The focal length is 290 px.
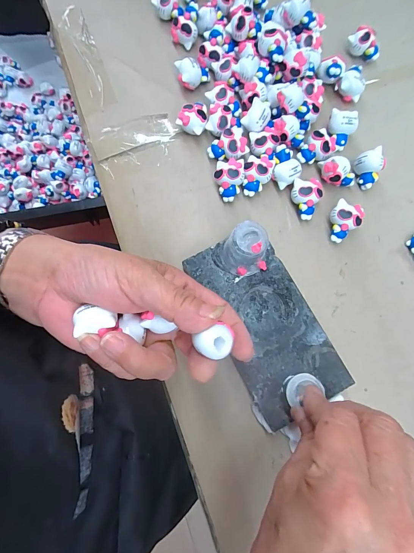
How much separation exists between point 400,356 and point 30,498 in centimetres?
28.4

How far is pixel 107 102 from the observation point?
0.284 metres

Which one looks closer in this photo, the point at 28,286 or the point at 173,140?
the point at 28,286

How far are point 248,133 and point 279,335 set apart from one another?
0.184 meters

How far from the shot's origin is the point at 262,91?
26.5cm

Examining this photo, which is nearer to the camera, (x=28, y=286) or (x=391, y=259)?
(x=28, y=286)

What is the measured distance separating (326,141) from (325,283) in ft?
0.416

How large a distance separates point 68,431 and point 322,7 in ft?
2.316

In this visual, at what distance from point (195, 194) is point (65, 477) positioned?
9.00 inches

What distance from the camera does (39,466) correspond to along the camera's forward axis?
16.4 centimetres

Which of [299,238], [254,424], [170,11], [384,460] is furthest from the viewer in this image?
[170,11]

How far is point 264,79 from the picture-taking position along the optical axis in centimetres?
26.7

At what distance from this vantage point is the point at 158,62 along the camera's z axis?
0.384 metres

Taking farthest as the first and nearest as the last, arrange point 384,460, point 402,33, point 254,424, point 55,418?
point 402,33 > point 254,424 > point 55,418 > point 384,460

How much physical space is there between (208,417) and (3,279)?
0.184 m

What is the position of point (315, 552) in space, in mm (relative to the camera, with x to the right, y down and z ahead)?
(47, 119, 124)

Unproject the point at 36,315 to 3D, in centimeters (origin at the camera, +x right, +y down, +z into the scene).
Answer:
(-11.1, 2.6, 18.8)

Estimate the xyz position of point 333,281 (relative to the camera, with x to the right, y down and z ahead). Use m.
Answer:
(0.114, 0.005, 0.259)

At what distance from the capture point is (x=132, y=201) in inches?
10.43

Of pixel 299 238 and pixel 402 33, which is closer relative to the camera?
pixel 299 238

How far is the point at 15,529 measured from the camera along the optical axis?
5.67 inches

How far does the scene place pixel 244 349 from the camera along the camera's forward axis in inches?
7.21

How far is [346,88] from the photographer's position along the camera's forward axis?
283mm
